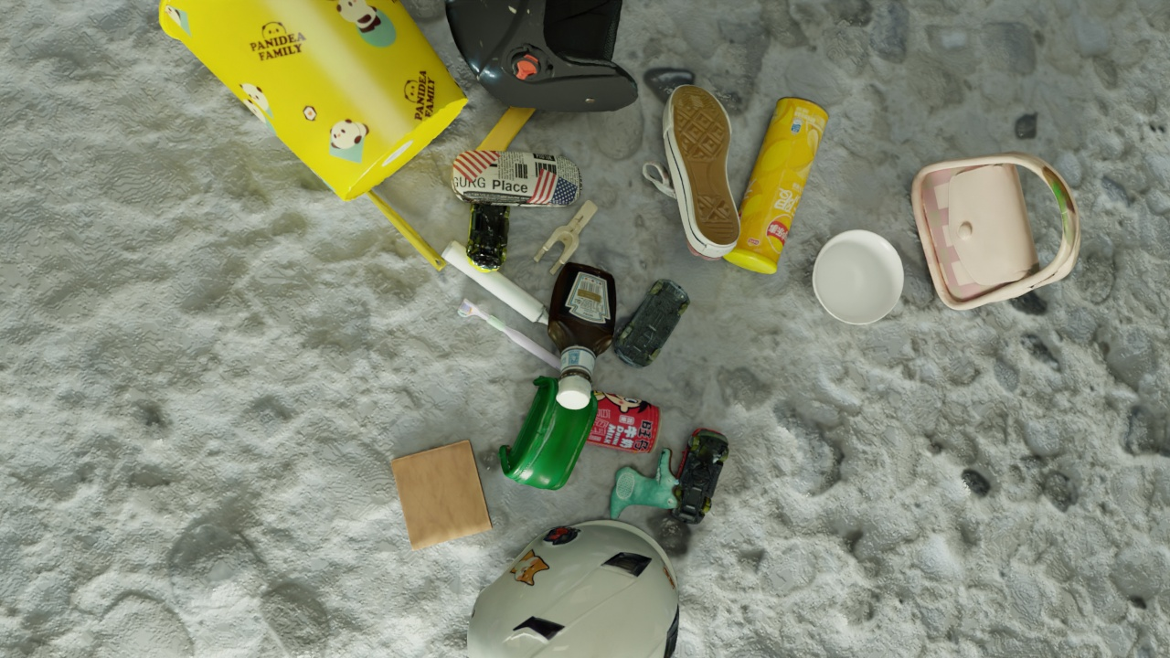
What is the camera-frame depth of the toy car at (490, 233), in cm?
102.0
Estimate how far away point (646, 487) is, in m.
1.02
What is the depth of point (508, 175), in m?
1.00
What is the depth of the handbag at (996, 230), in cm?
100.8
